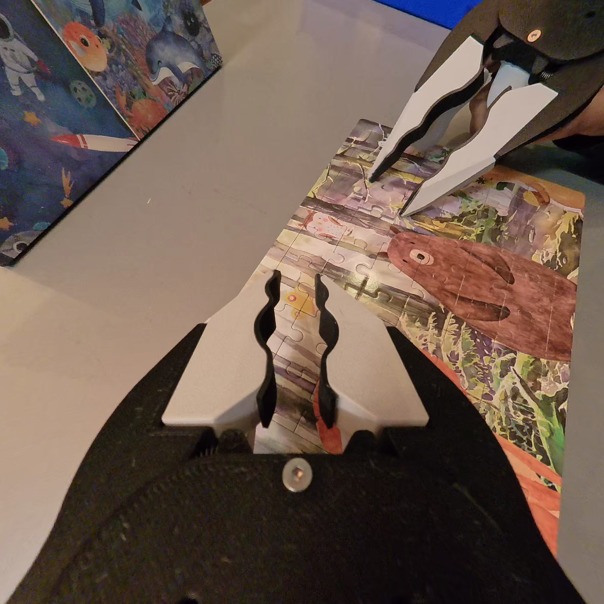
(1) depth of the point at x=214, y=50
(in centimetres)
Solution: 27.7 centimetres.
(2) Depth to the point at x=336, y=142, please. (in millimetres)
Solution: 247 millimetres.
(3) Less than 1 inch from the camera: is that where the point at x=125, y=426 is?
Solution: No.
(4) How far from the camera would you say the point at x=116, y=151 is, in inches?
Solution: 8.7 inches.
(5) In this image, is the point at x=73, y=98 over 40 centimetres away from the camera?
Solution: No.
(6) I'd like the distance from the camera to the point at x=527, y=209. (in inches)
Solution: 8.6 inches.
